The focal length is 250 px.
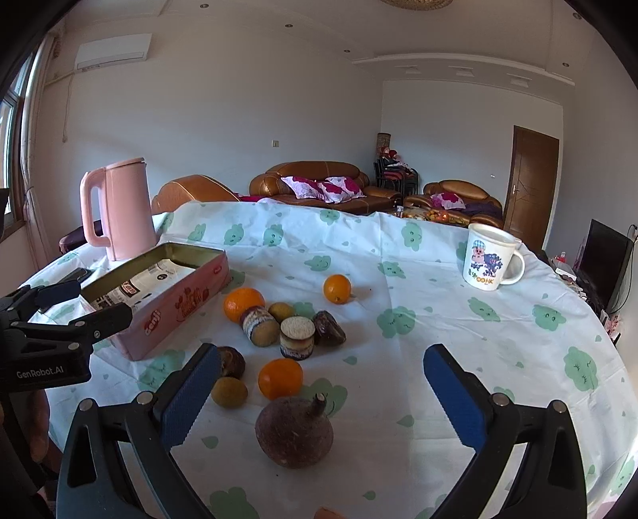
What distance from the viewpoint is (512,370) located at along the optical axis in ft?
0.645

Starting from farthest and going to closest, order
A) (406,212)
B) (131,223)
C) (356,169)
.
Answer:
(356,169) > (406,212) > (131,223)

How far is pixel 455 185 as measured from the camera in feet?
11.014

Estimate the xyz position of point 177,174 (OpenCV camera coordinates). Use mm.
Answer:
(-1478, -1031, 2037)

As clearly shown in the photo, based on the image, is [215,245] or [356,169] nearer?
[215,245]

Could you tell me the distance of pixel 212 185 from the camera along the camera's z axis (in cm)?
135.4

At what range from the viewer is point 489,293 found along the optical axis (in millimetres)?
348

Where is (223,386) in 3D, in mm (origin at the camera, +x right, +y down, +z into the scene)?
(-76, 86, 164)

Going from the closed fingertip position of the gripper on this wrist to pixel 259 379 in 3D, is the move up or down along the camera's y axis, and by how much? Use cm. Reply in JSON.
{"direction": "down", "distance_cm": 4.6}

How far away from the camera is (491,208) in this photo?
9.482ft

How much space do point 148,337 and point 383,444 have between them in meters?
0.243

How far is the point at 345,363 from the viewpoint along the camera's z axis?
0.727ft

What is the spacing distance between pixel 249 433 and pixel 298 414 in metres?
0.058

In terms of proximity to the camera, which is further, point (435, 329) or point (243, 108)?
point (243, 108)

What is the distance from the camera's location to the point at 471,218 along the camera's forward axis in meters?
2.791

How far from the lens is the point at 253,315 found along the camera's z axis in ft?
0.759

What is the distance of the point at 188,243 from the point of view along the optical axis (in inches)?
18.77

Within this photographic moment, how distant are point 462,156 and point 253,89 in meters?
3.439

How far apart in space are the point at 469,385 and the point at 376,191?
12.235 ft

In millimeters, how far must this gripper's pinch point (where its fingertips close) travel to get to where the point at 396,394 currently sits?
109

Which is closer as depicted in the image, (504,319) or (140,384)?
(140,384)

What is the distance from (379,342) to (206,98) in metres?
2.869

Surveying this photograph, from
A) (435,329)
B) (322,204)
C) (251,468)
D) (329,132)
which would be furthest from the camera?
(329,132)

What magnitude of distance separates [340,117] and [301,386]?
412.0 centimetres

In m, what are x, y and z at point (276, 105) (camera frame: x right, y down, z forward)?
(-0.579, -2.147, 2.537)

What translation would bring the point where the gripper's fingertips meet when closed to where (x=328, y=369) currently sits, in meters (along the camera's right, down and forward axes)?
(0.005, 0.051, 0.087)

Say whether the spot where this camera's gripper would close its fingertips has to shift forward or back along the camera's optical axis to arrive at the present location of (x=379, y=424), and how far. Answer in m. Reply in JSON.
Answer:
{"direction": "forward", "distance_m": 0.031}
